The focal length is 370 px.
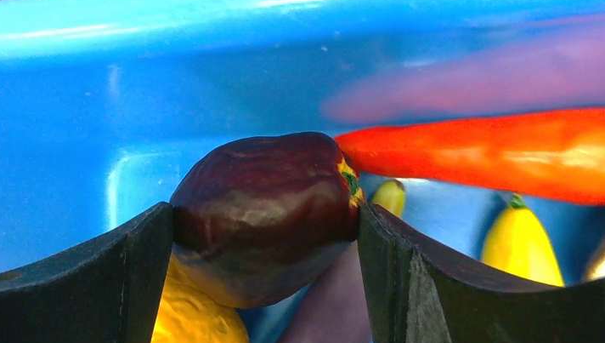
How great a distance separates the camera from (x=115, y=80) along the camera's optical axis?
0.346 feet

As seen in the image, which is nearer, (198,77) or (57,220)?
(198,77)

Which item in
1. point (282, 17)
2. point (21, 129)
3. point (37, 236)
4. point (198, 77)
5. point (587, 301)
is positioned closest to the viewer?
point (587, 301)

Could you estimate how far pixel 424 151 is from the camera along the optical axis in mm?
167

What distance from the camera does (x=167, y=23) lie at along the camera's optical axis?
0.081 m

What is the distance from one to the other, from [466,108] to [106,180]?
196 mm

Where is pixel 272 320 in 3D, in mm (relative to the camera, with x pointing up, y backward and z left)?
(-82, -202, 17)

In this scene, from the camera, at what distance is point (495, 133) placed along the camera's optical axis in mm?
159

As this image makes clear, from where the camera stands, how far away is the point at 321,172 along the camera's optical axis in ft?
0.447

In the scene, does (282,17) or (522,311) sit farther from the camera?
(282,17)

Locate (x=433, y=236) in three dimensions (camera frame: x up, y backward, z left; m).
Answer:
(-0.033, -0.189, -0.066)

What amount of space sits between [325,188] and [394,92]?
4.0cm

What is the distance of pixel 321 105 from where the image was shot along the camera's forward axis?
138 millimetres

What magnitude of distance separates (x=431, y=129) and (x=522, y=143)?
0.036 meters

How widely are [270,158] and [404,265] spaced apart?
66 mm

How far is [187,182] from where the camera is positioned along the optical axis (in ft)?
0.457

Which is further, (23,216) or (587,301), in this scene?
(23,216)

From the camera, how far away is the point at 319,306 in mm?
165

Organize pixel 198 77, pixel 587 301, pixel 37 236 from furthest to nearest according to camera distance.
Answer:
1. pixel 37 236
2. pixel 198 77
3. pixel 587 301

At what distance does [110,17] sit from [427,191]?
15.8 cm

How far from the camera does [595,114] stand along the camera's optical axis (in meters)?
0.149

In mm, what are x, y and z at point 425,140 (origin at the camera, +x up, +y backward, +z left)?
(14, -167, -55)

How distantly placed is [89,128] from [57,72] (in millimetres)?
75
